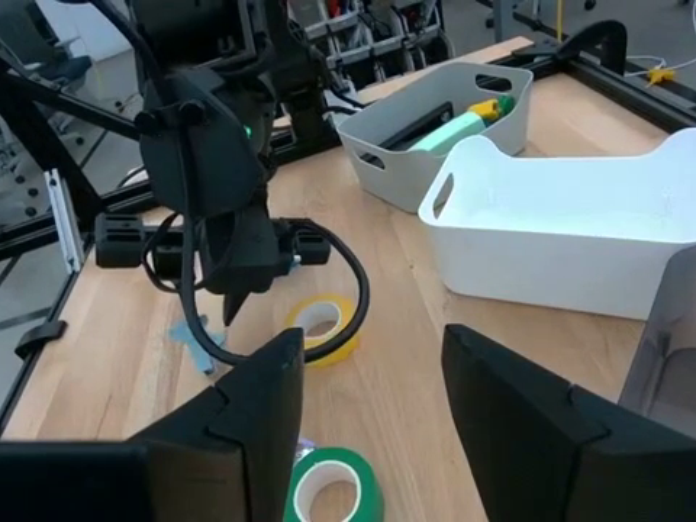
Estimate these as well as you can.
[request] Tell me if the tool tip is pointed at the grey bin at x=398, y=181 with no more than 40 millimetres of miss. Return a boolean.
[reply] false
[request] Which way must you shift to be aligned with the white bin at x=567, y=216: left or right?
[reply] right
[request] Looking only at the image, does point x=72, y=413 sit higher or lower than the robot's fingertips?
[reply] lower
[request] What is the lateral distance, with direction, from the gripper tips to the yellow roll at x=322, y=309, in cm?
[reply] 1.6 centimetres to the left
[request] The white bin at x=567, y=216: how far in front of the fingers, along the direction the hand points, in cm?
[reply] around 32.1 centimetres
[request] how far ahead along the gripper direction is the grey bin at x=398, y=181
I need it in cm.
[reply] around 39.9 centimetres
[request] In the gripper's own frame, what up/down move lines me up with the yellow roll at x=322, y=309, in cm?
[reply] 13.1 centimetres down
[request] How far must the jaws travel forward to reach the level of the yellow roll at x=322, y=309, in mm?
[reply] around 284 millimetres
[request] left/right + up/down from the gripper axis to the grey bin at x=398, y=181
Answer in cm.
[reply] 6.3 centimetres to the right and 3.8 centimetres down
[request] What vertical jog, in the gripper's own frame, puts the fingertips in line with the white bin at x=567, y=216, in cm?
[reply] 5.5 centimetres down
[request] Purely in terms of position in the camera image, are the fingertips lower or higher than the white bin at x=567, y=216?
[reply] lower
